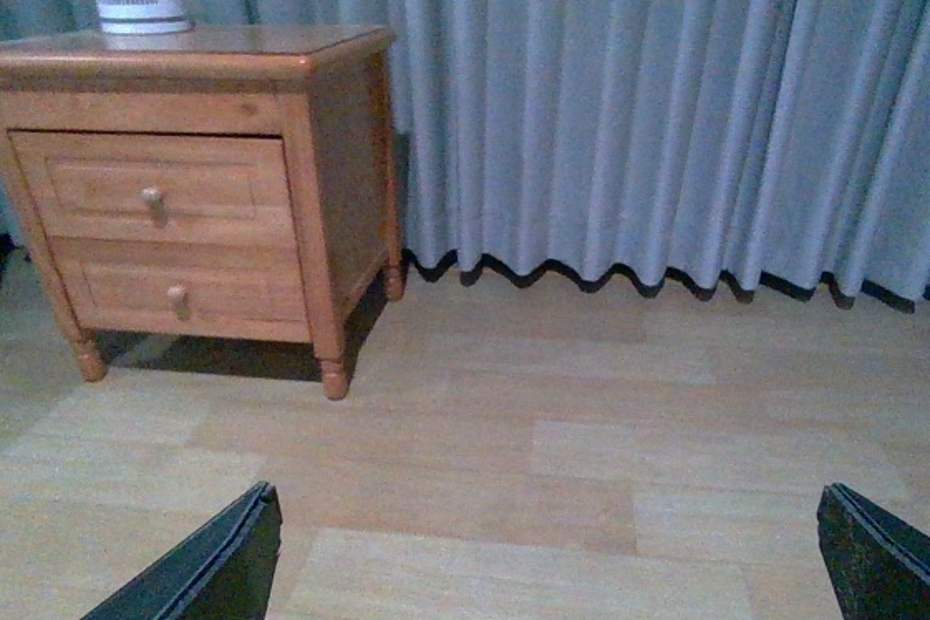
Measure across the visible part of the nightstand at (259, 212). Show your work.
Real size ≈ 55.4 cm
Edges: (21, 223), (394, 207)
Size in pixels = √((394 - 21)² + (223 - 207)²) = 373 px
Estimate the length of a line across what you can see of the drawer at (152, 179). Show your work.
Real size ≈ 13.9 cm
Edges: (150, 241), (154, 136)
Size in pixels = √((154 - 150)² + (241 - 136)²) = 105 px
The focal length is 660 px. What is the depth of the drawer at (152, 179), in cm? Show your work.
Depth = focal length × real size / size in pixels = 660 × 13.9 / 105 = 87.4 cm
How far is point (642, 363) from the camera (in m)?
1.152
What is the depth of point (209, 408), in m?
1.019
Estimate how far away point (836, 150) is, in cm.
109.2
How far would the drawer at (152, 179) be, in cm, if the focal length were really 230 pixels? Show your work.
Depth = focal length × real size / size in pixels = 230 × 13.9 / 105 = 30.4 cm
